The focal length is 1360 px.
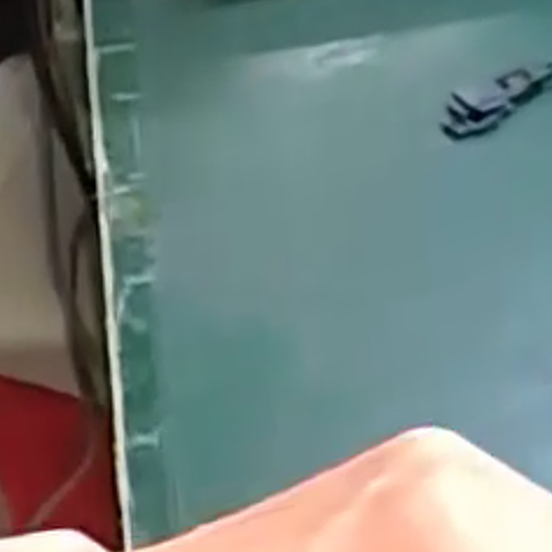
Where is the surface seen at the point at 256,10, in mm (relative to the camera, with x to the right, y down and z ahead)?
(-7, -97, 494)

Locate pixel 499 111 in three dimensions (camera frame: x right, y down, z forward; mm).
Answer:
(74, -55, 449)

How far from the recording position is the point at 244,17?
1.616 ft

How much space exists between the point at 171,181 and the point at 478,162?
100 mm

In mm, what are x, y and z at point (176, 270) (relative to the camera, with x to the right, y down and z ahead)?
(-31, -2, 421)

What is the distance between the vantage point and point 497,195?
0.431 m

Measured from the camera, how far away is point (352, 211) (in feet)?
1.432

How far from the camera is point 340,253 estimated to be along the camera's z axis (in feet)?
1.403

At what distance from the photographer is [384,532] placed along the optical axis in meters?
0.231

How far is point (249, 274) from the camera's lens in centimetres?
42.2

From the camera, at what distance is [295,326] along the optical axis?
41.3 centimetres

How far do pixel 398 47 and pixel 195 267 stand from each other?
11.4 centimetres

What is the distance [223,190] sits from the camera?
17.35 inches

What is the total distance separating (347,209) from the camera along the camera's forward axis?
1.434 ft
